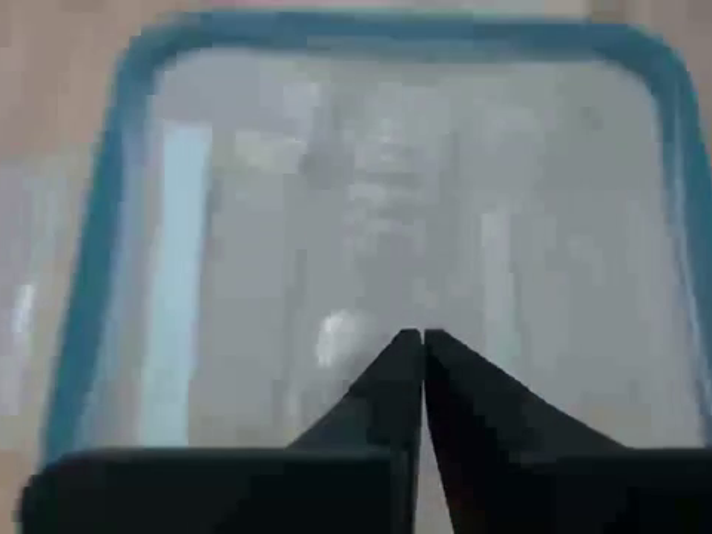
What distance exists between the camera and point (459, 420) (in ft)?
0.248

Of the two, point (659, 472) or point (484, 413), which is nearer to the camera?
point (659, 472)

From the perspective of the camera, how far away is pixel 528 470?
5.1cm

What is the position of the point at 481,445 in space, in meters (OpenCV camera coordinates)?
(0.018, 0.025, 0.066)

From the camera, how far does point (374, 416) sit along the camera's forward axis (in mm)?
65

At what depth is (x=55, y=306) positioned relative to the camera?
8.60 inches

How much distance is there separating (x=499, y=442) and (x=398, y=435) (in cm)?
1.3

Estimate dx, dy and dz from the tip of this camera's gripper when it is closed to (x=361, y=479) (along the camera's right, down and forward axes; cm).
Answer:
(-1.6, -0.5, -7.5)

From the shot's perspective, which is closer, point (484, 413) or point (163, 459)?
point (163, 459)

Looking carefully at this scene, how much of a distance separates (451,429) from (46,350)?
7.84 inches

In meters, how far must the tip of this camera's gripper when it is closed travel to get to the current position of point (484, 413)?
0.043

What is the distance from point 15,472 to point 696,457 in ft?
0.779

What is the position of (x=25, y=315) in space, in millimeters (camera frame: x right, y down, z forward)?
(-145, 21, 218)

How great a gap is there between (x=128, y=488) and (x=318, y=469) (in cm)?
1.4

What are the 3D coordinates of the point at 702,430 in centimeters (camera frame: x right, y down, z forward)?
(14.6, 6.9, 19.2)

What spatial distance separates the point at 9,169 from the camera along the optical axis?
0.243 metres

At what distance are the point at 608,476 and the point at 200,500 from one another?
0.031m

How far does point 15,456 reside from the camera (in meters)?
0.197

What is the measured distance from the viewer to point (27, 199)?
0.237 meters

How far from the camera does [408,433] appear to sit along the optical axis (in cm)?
6.2

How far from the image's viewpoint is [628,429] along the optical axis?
18.9 cm

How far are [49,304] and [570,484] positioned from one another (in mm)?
235
